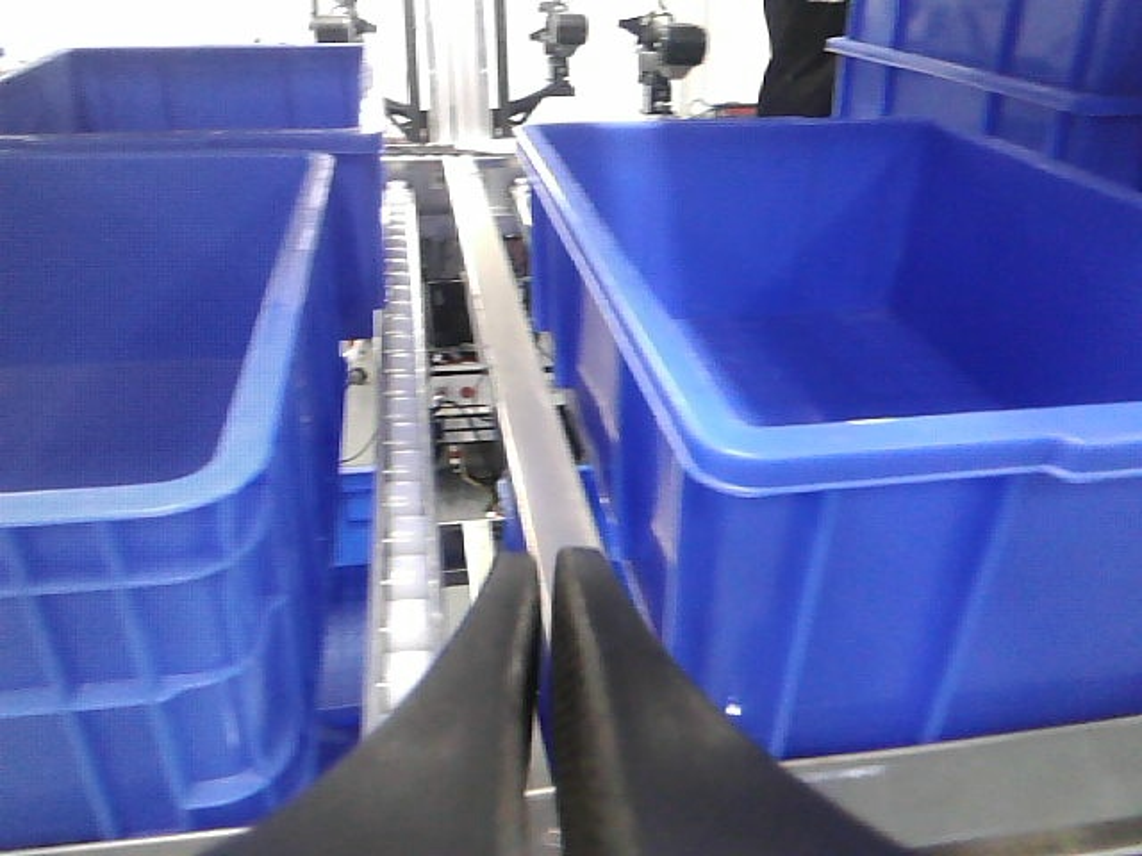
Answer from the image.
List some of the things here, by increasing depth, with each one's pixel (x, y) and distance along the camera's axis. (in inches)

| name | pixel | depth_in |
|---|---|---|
| blue plastic bin | [860, 403] | 24.9 |
| blue plastic bin | [172, 366] | 25.6 |
| blue plastic bin | [1101, 134] | 30.2 |
| blue plastic bin | [306, 98] | 41.7 |

